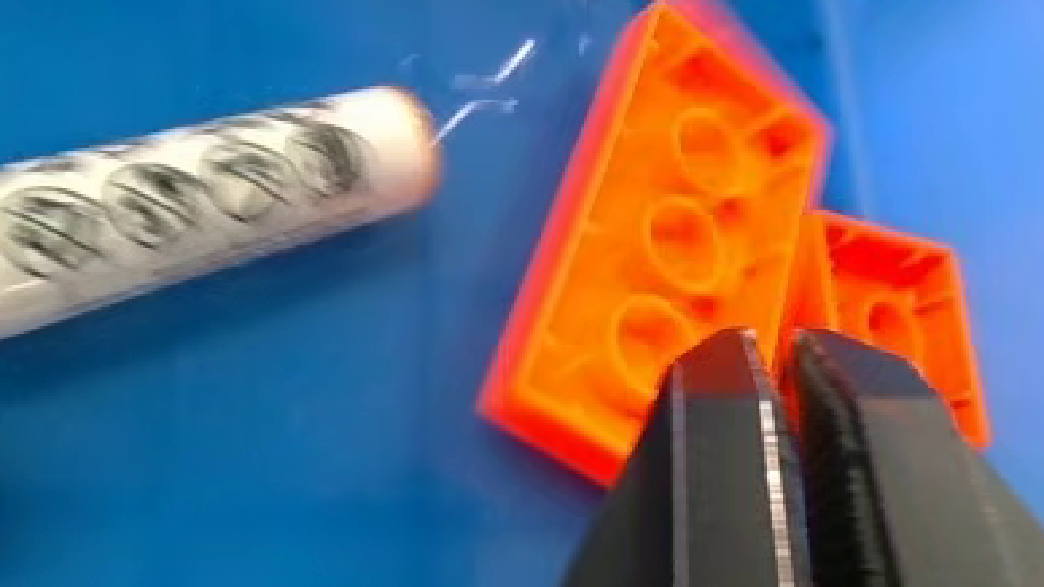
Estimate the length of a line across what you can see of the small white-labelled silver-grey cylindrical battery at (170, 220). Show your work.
Actual span: about 1.5 cm
Edge pixels: (153, 136), (183, 279)
Span in pixels = sqrt((183 - 153)^2 + (279 - 136)^2) = 146 px
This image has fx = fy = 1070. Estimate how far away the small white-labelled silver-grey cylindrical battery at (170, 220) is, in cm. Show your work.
Depth = focal length * actual span / span in pixels = 1070 * 1.5 / 146 = 11.0 cm
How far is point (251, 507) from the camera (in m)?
0.12
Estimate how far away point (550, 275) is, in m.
0.13
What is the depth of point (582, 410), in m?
0.13
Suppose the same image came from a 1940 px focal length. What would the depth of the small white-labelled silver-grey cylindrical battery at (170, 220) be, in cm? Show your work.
Depth = focal length * actual span / span in pixels = 1940 * 1.5 / 146 = 19.9 cm
